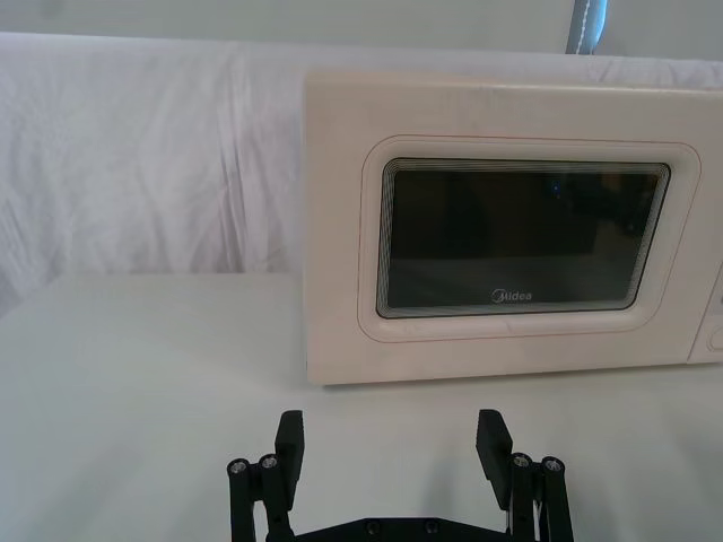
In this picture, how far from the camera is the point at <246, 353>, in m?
0.447 m.
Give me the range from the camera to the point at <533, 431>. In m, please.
0.345 m.
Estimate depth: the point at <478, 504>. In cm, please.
28.8 cm.
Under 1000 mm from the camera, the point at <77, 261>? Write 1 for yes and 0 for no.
1
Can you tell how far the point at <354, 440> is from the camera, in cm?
33.6 cm.
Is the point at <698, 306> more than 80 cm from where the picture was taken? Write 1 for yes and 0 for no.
0
